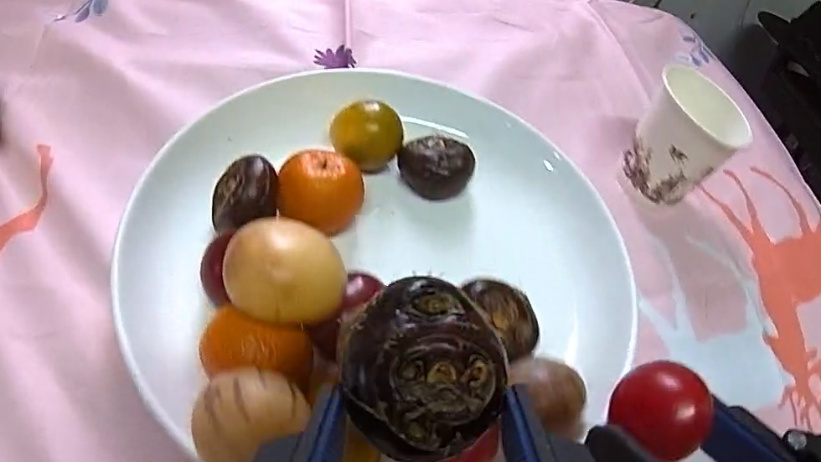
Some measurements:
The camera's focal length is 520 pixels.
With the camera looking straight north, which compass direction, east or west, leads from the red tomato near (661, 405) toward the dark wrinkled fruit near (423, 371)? west
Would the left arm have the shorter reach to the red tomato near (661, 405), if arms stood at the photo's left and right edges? no
